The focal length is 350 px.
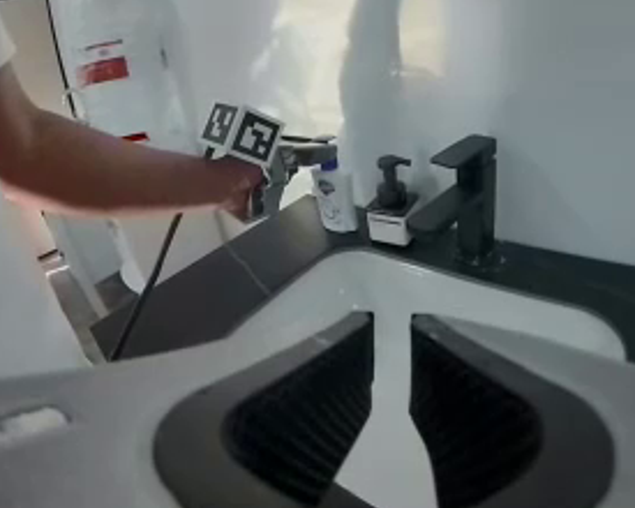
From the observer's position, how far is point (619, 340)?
318 mm

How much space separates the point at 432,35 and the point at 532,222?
31.1cm

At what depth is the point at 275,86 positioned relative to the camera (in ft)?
2.17

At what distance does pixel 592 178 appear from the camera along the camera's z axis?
356mm

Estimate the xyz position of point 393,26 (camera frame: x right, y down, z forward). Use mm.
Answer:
(102, -325, 422)

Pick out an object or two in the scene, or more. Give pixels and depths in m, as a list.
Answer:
- dark pump dispenser (393, 199): 0.523 m

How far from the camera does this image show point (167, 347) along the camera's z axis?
477 mm

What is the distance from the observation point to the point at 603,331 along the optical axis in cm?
34.2

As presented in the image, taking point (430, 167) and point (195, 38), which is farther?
point (195, 38)

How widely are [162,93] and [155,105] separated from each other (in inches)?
1.60

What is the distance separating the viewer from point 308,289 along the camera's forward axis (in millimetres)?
555

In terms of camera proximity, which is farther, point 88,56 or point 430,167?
point 88,56

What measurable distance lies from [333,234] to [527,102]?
386 millimetres

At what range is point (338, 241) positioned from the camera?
1.987 ft

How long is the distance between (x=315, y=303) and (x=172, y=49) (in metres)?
0.83

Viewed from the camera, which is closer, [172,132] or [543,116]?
[543,116]

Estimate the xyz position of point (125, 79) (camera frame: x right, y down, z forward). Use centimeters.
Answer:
(-53.5, -42.3, 83.0)

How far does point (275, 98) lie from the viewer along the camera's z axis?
0.68 meters
